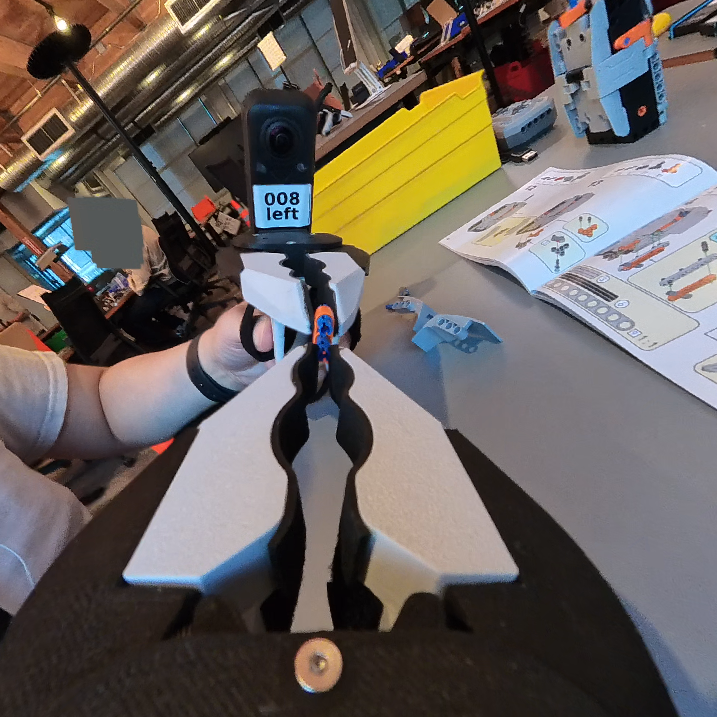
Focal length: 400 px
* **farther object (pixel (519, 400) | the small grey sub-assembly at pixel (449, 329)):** the small grey sub-assembly at pixel (449, 329)
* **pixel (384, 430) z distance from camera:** 9 cm
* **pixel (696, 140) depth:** 33 cm
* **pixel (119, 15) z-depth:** 503 cm
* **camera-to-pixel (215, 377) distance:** 33 cm
